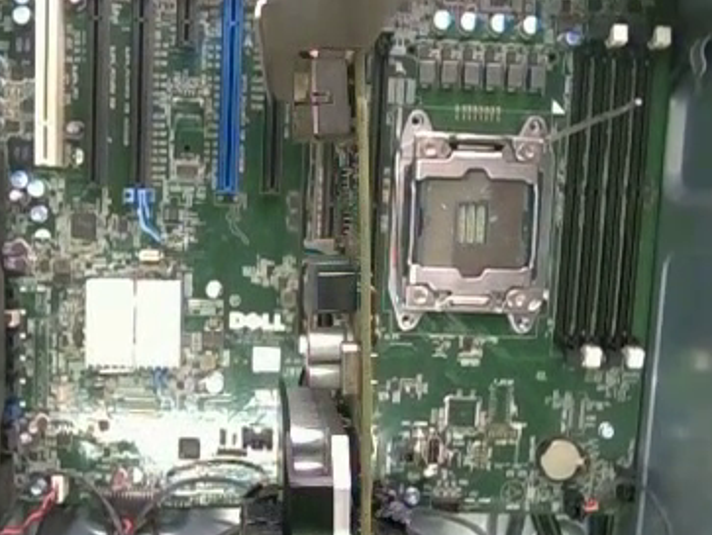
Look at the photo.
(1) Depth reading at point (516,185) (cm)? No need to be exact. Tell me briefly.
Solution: Looks like 37 cm.
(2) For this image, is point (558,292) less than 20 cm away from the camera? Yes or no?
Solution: no
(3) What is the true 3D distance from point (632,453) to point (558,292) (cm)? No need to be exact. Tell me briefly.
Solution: Roughly 9 cm.
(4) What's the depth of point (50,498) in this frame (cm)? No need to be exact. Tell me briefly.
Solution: 35 cm from the camera.
